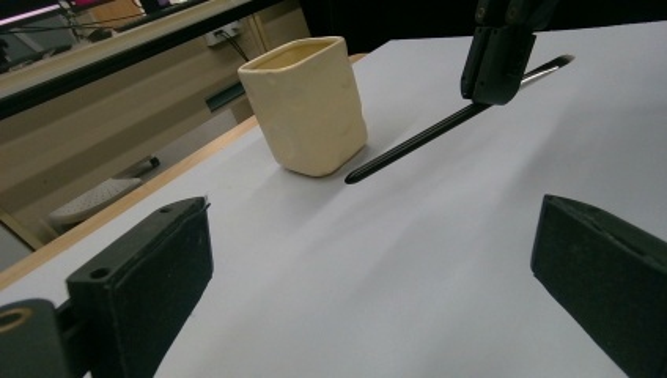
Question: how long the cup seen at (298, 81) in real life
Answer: 13.6 cm

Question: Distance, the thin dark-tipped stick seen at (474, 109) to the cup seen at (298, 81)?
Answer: 13.6 cm

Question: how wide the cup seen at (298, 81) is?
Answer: 9.5 cm

